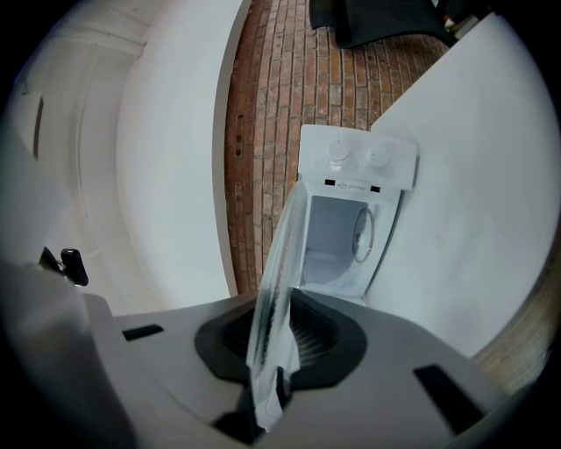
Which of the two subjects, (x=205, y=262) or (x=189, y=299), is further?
(x=189, y=299)

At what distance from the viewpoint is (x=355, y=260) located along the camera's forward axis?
0.43 metres

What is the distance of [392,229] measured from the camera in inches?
11.65

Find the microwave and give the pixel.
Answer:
(346, 219)

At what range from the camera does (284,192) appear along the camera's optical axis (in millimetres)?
634

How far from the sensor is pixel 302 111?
1.601ft

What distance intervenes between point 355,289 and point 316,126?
1.502 feet

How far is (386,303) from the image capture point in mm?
251

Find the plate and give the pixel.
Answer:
(279,262)

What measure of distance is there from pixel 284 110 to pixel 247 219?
1.925 ft

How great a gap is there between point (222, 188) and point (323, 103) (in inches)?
24.79

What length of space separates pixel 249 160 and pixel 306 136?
474mm

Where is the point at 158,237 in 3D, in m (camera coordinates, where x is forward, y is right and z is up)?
(0.836, -0.991, -0.121)

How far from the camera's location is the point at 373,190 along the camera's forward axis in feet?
0.85

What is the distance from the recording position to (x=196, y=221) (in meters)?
0.66

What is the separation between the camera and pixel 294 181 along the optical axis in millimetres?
604

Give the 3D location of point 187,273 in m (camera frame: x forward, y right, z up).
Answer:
(0.871, -0.736, -0.399)

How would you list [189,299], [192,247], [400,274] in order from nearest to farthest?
[400,274] → [192,247] → [189,299]

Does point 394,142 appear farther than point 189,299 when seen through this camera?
No
